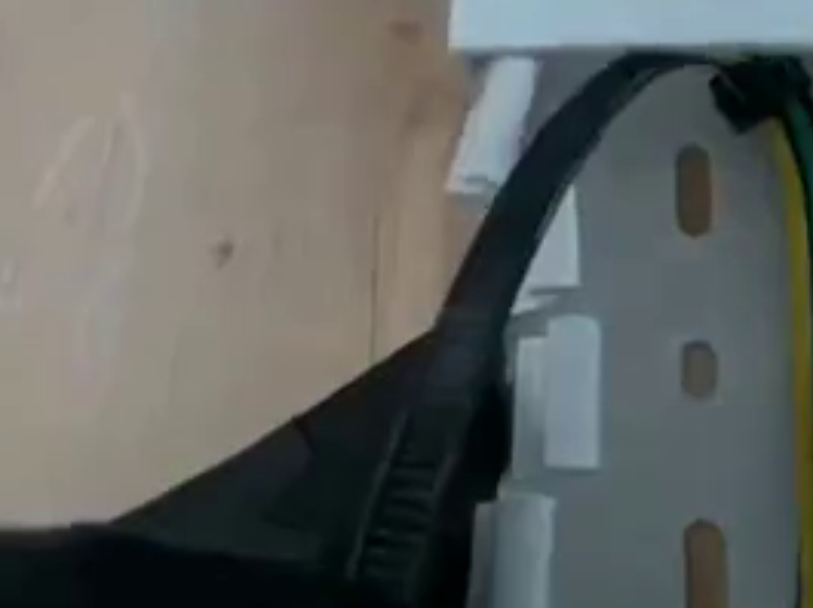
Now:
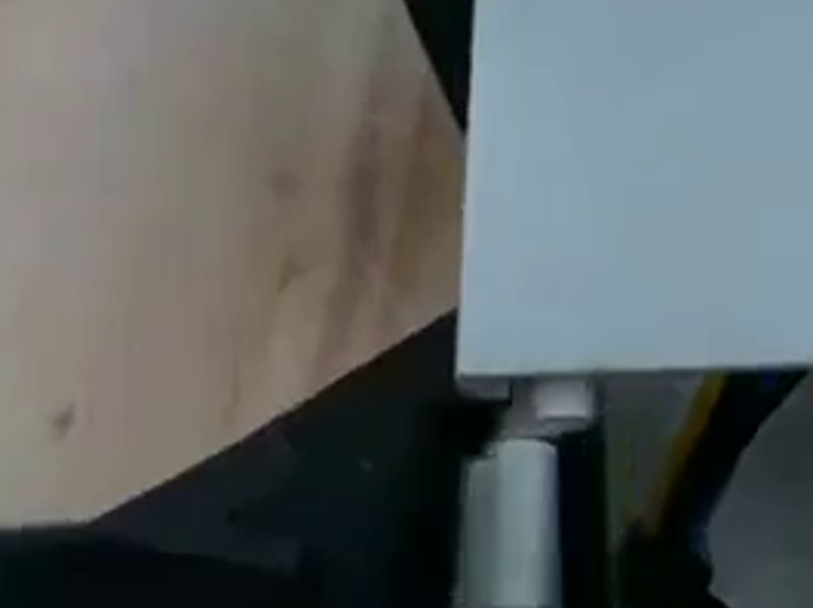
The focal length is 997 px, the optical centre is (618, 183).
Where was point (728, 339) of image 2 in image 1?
moved
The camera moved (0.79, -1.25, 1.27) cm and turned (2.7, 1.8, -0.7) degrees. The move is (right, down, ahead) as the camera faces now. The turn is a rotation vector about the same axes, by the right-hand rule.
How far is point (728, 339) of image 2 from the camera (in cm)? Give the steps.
Same point in image 1: it moved, so can't triangulate
Depth ≈ 7.2 cm
